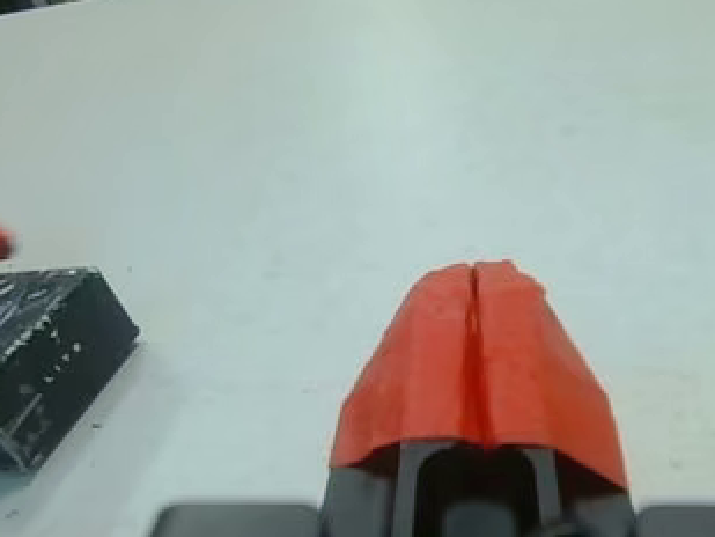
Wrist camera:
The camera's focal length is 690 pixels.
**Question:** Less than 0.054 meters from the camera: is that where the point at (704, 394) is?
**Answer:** No.

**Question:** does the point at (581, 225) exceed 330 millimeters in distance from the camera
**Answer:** No.

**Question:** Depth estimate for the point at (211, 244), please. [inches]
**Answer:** The depth is 9.8 inches.

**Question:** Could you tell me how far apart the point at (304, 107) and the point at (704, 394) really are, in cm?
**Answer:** That's roughly 24.3 centimeters.

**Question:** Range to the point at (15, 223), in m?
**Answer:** About 0.308 meters.

